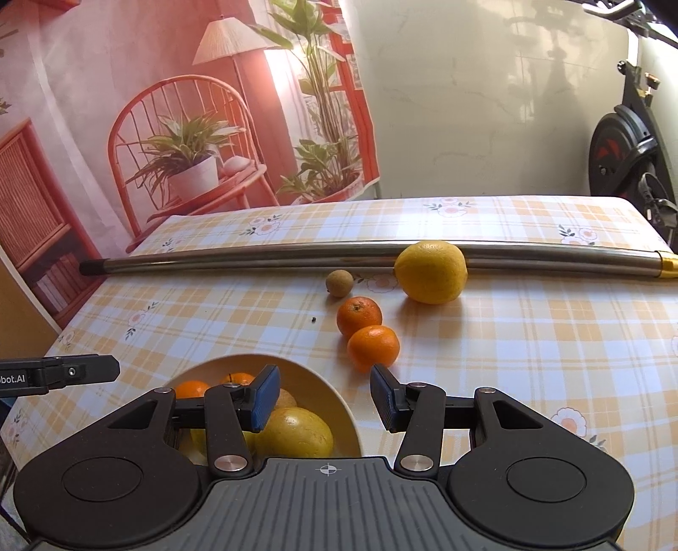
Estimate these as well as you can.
The physical width of the small brown fruit seen at <340, 282> comes out to 27 mm.
The nearer to the camera, of the small brown fruit seen at <340, 282> and the lemon seen at <429, 270>, is the lemon.
